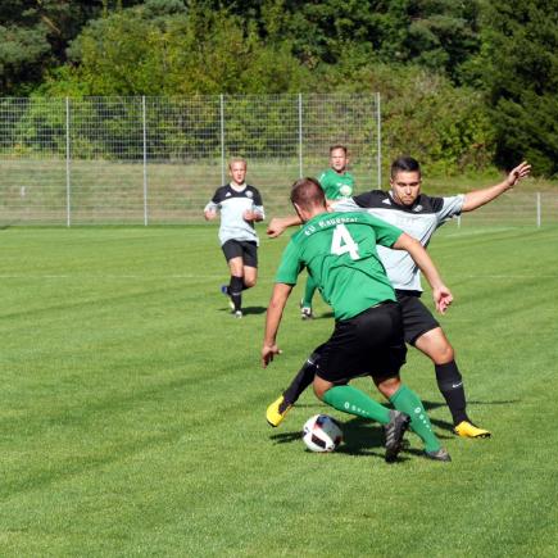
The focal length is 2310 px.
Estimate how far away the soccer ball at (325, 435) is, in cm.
1407.3
